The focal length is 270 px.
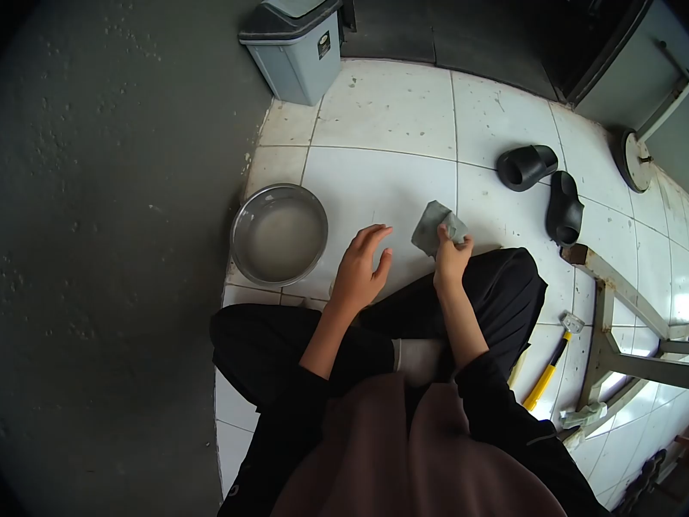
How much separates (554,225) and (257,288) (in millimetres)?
787

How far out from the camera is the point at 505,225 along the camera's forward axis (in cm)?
58.6

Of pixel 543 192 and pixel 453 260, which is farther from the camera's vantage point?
pixel 543 192

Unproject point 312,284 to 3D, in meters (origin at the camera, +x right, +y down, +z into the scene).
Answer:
(-0.075, 0.062, 0.621)

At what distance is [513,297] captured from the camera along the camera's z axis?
42.9 centimetres

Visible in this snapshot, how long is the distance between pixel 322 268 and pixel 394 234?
0.19 meters

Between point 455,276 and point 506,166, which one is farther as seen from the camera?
point 506,166

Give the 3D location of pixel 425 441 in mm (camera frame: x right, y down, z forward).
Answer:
(96, 220, 252)

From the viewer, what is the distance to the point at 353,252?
0.39m

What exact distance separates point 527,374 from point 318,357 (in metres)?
0.55

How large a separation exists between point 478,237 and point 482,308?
0.22m

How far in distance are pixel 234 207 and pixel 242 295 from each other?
0.742ft

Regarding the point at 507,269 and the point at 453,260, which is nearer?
the point at 453,260

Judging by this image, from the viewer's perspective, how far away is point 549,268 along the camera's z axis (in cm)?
55.0

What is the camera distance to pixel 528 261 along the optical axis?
447 millimetres

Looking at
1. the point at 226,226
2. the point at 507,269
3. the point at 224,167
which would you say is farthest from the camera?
the point at 226,226

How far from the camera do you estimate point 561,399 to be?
1.582 ft

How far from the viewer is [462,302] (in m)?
0.37

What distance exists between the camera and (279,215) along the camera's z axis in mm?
633

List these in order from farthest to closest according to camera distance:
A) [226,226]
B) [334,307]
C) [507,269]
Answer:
[226,226] → [507,269] → [334,307]

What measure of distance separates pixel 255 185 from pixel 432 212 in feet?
1.54

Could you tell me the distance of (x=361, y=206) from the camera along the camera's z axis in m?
0.63

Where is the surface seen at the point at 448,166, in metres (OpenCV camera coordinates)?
(0.268, -0.241, 0.622)
